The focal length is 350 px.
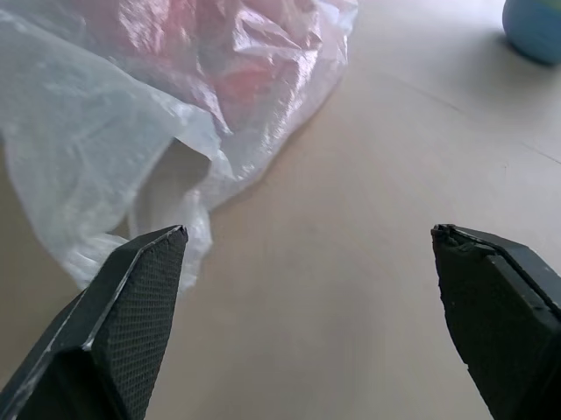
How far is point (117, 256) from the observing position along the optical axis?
73 mm

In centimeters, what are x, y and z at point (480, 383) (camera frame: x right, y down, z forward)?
(4.5, 3.8, 7.5)

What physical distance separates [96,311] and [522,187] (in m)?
0.248

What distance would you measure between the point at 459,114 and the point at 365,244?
16.0 cm

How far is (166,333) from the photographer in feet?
0.261

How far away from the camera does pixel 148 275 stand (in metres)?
0.074

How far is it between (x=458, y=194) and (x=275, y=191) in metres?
0.110

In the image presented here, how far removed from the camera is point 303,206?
175 millimetres

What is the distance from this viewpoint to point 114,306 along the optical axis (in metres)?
0.061

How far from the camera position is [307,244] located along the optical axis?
0.160 meters

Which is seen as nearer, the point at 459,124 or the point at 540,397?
the point at 540,397

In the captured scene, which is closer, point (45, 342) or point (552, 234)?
point (45, 342)

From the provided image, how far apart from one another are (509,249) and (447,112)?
213 mm

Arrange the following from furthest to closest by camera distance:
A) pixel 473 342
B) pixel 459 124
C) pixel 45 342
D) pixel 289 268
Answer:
pixel 459 124, pixel 289 268, pixel 473 342, pixel 45 342

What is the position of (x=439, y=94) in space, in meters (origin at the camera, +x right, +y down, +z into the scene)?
(0.127, -0.089, 0.266)

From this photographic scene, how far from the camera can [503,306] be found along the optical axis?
2.71 inches

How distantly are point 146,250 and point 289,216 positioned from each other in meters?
0.099

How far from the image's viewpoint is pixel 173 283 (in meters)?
0.087

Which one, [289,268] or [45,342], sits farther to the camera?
[289,268]

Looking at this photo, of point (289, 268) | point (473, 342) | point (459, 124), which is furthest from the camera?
point (459, 124)

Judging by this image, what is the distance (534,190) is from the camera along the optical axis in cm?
21.8

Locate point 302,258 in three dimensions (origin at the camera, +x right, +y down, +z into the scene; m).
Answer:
(0.012, 0.022, 0.154)

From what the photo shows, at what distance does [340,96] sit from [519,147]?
134mm
